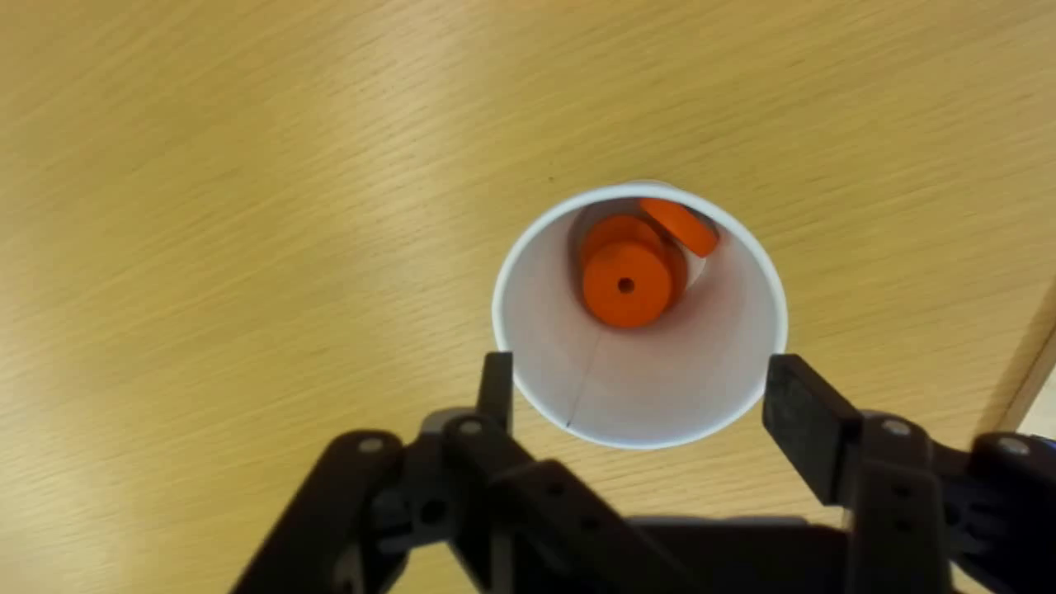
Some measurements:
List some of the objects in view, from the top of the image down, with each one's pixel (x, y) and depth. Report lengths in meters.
1. orange cylindrical object: [626, 284]; 0.266 m
2. white paper cup: [682, 378]; 0.230 m

